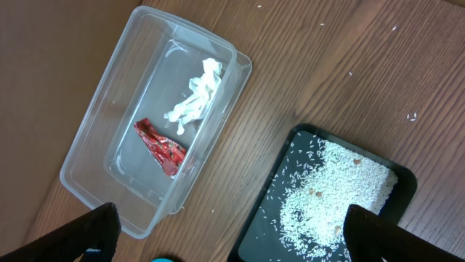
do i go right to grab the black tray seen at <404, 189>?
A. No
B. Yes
B.
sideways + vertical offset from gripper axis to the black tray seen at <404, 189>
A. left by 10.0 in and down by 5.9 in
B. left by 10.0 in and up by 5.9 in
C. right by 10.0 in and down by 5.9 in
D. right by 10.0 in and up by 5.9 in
C.
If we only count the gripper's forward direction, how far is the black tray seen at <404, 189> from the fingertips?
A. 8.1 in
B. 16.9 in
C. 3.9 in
A.
